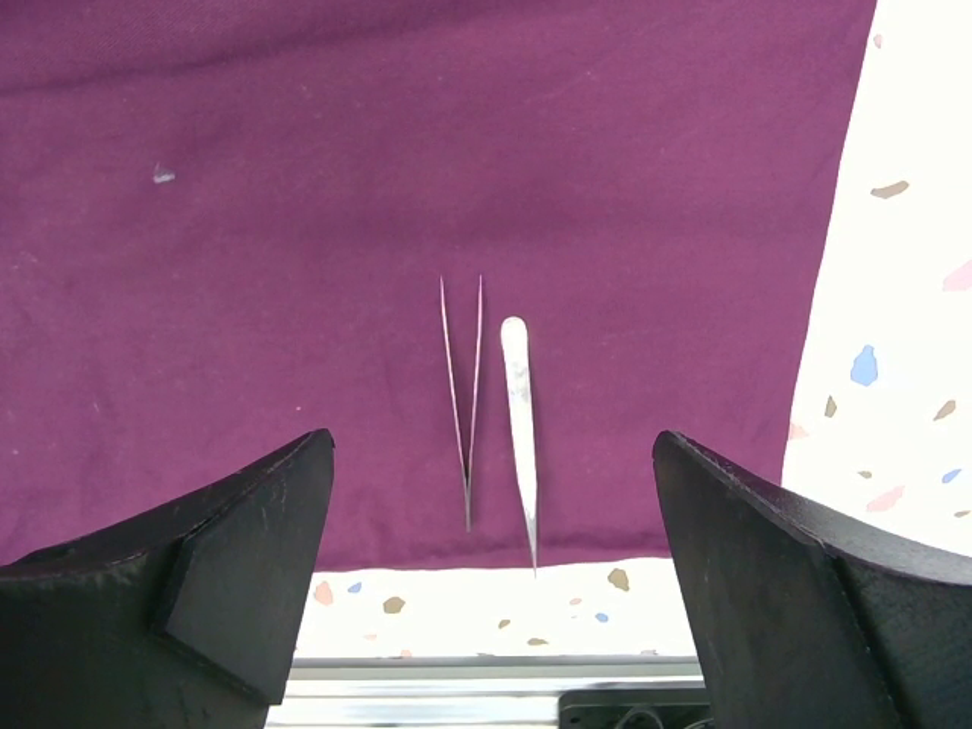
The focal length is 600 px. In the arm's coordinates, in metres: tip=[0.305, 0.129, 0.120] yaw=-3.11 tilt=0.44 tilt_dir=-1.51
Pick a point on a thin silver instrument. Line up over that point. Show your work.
Thin silver instrument: at (514, 327)
Spot straight below the gripper: (498, 307)
Gap right in the picture ≈ 0.007 m
Gap up in the picture ≈ -0.009 m
Picture right, in the arm's axes = (cos(yaw), sin(yaw)) = (cos(-3.11), sin(-3.11)) = (-1.000, -0.032)
Picture up, in the arm's axes = (-sin(yaw), cos(yaw)) = (0.032, -1.000)
Move = gap right × picture right + gap up × picture up = 0.007 × (-1.000, -0.032) + (-0.009) × (0.032, -1.000) = (-0.007, 0.009) m
New position = tip + move = (0.305, 0.129) + (-0.007, 0.009) = (0.298, 0.138) m
Distance to move = √((-0.007)² + 0.009²) = 0.011 m
Already lined up (within 0.02 m)? 0.011 < 0.02, so yes
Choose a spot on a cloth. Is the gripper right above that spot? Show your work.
Cloth: at (245, 186)
Spot straight below the gripper: (498, 307)
Gap right in the picture ≈ -0.095 m
Gap up in the picture ≈ 0.049 m
Picture right, in the arm's axes = (cos(yaw), sin(yaw)) = (cos(-3.11), sin(-3.11)) = (-1.000, -0.032)
Picture up, in the arm's axes = (-sin(yaw), cos(yaw)) = (0.032, -1.000)
Move = gap right × picture right + gap up × picture up = -0.095 × (-1.000, -0.032) + 0.049 × (0.032, -1.000) = (0.097, -0.046) m
New position = tip + move = (0.305, 0.129) + (0.097, -0.046) = (0.402, 0.083) m
Distance to move = √(0.097² + (-0.046)²) = 0.107 m
Lined up (within 0.02 m)? 0.107 ≥ 0.02, so no
